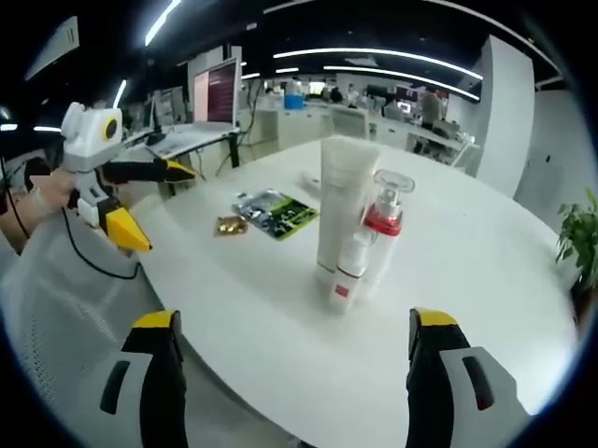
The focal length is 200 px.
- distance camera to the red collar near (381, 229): 0.171 metres
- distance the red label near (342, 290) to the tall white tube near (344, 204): 0.090 metres
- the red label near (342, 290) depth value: 0.199 metres
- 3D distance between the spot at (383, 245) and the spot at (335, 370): 0.145 metres
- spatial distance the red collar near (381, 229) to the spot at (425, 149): 3.459 metres
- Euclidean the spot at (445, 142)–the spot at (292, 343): 2.675 metres
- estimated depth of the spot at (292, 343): 0.199 metres
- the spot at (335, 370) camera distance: 0.171 metres
